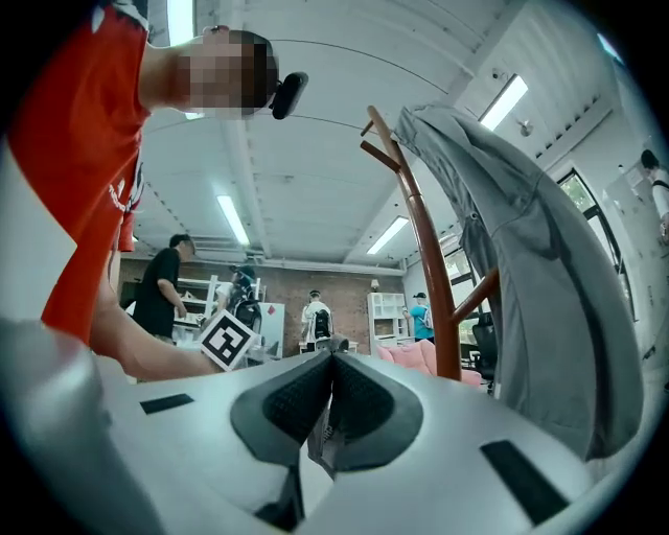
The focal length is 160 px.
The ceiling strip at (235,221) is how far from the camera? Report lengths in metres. 2.105 metres
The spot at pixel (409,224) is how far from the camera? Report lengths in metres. 2.940 metres
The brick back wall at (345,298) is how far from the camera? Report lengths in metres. 3.989 metres
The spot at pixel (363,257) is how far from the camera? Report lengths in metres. 4.039 metres
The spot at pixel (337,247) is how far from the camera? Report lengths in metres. 3.673 metres
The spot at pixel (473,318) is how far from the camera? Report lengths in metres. 2.631 metres
